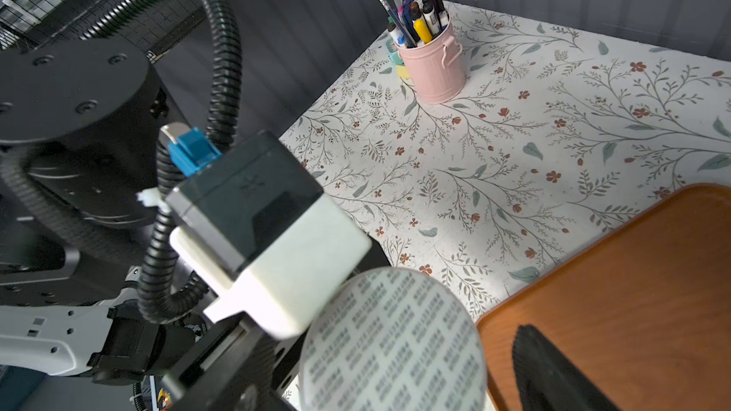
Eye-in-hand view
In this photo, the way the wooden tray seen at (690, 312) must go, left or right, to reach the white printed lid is left.
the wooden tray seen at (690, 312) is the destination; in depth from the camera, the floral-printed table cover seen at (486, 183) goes closer
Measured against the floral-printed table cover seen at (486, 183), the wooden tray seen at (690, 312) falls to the right in the image.
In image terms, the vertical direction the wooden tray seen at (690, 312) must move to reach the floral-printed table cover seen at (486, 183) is up.
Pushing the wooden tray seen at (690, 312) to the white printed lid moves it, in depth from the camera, closer
